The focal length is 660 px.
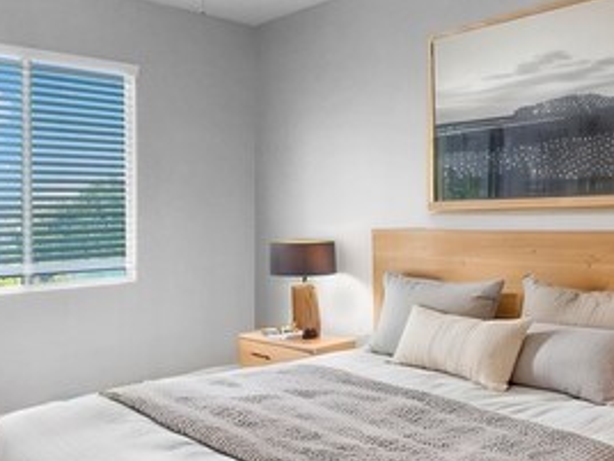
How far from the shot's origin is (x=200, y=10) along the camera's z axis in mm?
4796

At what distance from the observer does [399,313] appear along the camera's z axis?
3.66 metres

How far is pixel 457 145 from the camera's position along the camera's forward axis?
394cm

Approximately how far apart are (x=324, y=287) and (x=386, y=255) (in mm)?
688

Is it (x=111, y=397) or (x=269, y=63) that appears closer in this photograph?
(x=111, y=397)

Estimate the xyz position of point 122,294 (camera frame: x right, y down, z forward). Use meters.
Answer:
(-1.29, 0.44, 4.45)

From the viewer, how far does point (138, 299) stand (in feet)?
14.9

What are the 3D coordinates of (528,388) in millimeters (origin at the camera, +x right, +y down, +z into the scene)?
(910, 669, 2938)

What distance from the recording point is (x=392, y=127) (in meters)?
4.29

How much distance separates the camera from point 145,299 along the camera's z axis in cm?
457

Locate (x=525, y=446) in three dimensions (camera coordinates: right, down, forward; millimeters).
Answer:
(676, 684, 2202)

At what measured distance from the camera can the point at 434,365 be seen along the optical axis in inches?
125

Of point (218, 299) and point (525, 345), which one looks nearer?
point (525, 345)

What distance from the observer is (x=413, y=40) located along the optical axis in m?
4.17

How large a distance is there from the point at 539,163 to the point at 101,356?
2932mm

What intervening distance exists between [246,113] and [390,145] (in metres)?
1.39

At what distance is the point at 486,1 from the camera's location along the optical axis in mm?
3837

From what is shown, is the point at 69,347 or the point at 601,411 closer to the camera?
the point at 601,411

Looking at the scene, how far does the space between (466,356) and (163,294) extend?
94.0 inches

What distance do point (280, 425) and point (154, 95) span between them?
298 centimetres

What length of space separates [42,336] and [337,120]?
2.43 metres

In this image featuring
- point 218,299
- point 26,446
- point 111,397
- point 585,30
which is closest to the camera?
point 26,446

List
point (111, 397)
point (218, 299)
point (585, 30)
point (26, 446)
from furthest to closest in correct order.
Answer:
point (218, 299) → point (585, 30) → point (111, 397) → point (26, 446)
